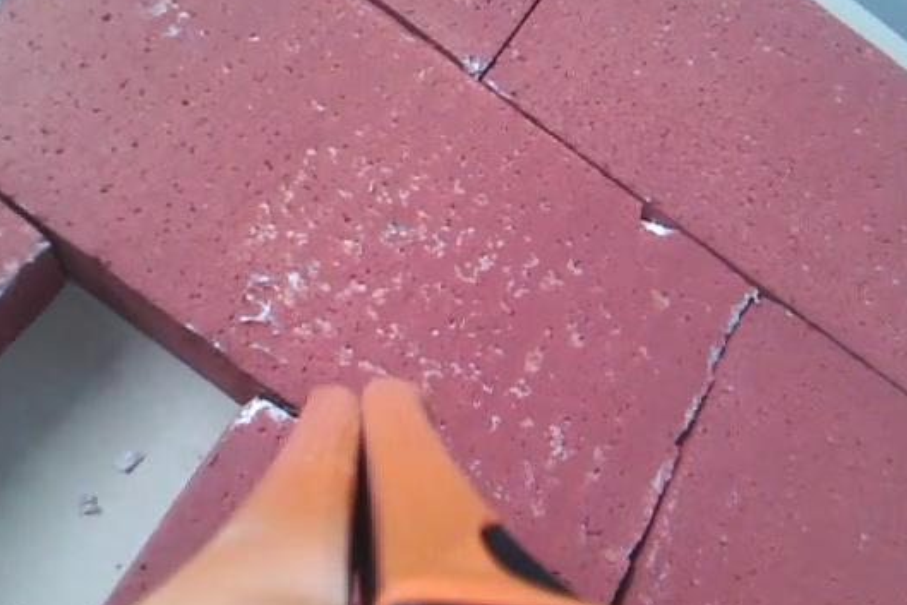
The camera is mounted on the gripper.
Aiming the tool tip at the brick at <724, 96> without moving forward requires 12.4 centimetres right and 1.0 centimetres up.
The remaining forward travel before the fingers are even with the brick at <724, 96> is 18.5 centimetres.
